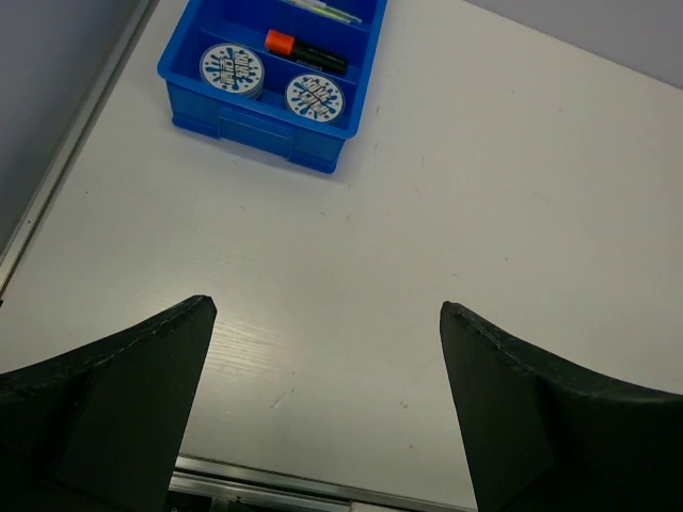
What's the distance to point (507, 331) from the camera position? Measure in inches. about 19.2 inches
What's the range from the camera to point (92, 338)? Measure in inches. about 15.0 inches
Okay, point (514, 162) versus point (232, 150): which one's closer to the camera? point (232, 150)
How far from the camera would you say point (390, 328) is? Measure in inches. about 17.9 inches
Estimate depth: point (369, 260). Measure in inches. about 18.6 inches
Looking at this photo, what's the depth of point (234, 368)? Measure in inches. about 15.8 inches
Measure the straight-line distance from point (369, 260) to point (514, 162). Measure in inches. about 10.4 inches
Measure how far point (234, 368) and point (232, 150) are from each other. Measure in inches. about 9.4 inches
